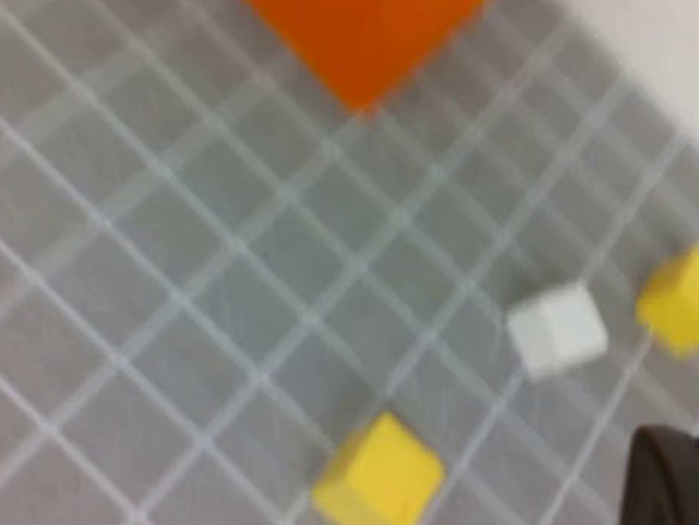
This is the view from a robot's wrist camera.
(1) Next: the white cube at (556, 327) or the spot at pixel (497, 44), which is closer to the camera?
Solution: white cube at (556, 327)
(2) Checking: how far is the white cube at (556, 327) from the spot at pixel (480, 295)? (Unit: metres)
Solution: 0.04
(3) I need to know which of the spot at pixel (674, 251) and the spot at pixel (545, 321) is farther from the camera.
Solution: spot at pixel (674, 251)
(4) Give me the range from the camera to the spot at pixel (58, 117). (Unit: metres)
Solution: 0.40
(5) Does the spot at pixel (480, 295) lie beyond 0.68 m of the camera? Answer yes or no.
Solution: no
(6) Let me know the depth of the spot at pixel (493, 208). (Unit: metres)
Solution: 0.50
